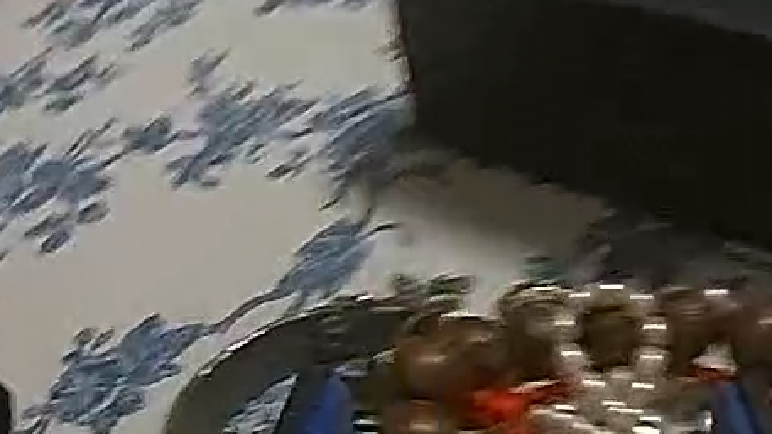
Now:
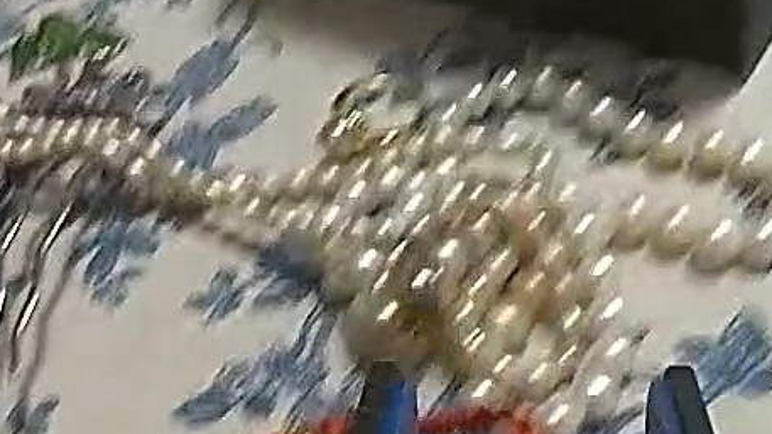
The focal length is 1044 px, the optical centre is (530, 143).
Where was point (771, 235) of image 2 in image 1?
out of view
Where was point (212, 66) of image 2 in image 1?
[337, 254]
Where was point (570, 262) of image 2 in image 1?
out of view
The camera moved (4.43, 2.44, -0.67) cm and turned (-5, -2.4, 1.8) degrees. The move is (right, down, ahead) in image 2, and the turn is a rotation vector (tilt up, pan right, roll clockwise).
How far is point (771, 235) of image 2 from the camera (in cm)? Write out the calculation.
Match in image 1: out of view, so can't triangulate
Depth by eye ≈ 17.8 cm
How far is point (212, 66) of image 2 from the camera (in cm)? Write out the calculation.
Match in image 1: (337, 254)
Lens distortion: too large to triangulate
Depth by eye ≈ 24.7 cm
